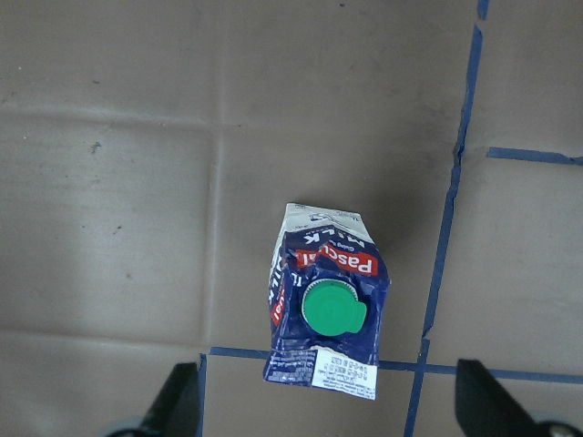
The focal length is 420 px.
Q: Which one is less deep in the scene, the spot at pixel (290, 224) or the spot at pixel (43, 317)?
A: Of the spot at pixel (290, 224) and the spot at pixel (43, 317), the shallower in depth is the spot at pixel (290, 224).
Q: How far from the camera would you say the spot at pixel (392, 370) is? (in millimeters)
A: The distance from the camera to the spot at pixel (392, 370) is 465 mm.
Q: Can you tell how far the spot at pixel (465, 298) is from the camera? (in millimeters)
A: Measured from the camera, the spot at pixel (465, 298) is 444 mm away.
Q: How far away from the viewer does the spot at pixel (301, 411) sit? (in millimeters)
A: The camera sees the spot at pixel (301, 411) at a depth of 477 mm.
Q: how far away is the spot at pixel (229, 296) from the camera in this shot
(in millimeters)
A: The photo places the spot at pixel (229, 296) at a depth of 447 mm.
